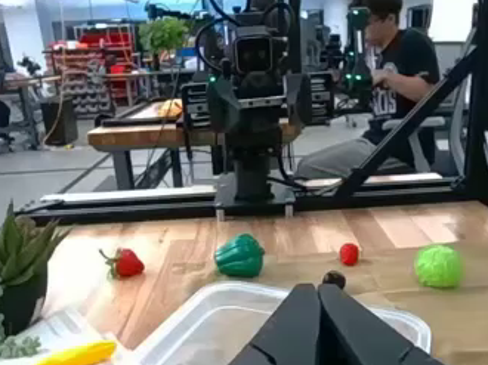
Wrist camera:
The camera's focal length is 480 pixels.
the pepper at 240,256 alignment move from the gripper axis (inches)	2.2 left, 6.4 down
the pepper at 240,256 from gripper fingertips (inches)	17.2
